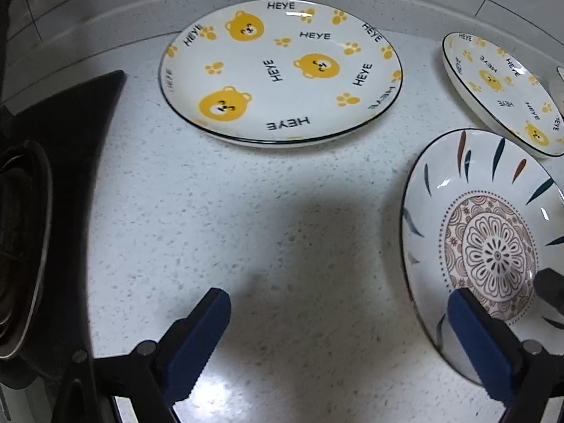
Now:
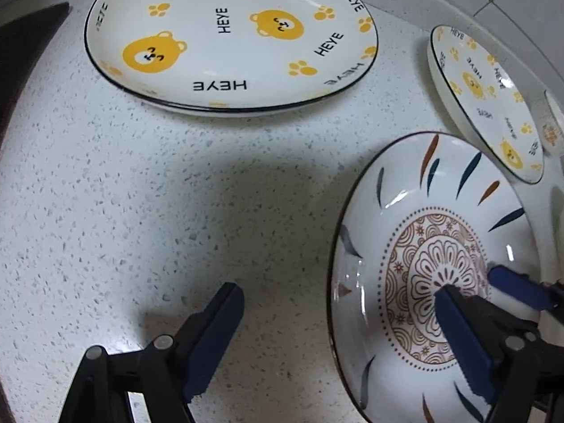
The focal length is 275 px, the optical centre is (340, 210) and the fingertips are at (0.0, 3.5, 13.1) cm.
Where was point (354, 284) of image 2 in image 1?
[421, 257]
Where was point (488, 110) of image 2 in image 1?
[508, 100]
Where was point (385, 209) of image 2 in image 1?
[434, 196]
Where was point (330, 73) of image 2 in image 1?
[370, 99]
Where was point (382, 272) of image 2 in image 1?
[441, 246]
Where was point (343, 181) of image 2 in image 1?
[398, 181]
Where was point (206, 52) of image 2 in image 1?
[268, 99]
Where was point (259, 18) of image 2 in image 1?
[301, 63]
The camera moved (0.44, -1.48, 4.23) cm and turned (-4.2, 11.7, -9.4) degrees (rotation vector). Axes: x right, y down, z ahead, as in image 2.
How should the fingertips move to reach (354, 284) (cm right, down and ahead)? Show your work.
Match in image 1: (421, 257)
Lens distortion: small
With the camera's turn undone = (421, 257) rotated by (4.2, -11.7, 9.4) degrees = (356, 243)
Disparity in y = 243 - 284 = -41 px
Pixels from centre = 243 - 210 = 33 px
Depth = (focal length * move down - pixels from centre * move ahead) / disparity = (275 * (-1.48) - 33 * 4.23) / (-41) = (-407 - 139.59) / (-41) = -546.59 / (-41) = 13.3 cm
Right of the camera = (x - centre x) * depth / focal length = (354 - 340) * 13.3 / 275 = 0.7 cm
Down from the camera = (y - centre y) * depth / focal length = (284 - 210) * 13.3 / 275 = 3.6 cm
Offset = (right, down, depth) - fingertips = (0.7, 3.6, 13.3) - (0.0, 3.5, 13.1) = (0.7, 0.1, 0.2) cm
Would closing now pinch that exact spot? yes
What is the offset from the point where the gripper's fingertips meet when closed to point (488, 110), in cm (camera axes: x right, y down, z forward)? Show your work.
Match in image 1: (508, 100)
Lens distortion: too large to triangulate
Depth: about 26.9 cm
Right of the camera: about 17.0 cm
Down from the camera: about -11.4 cm
Offset = (right, down, depth) - fingertips = (17.0, -11.4, 26.9) - (0.0, 3.5, 13.1) = (17.0, -14.9, 13.8) cm
Would closing now pinch that exact spot? no
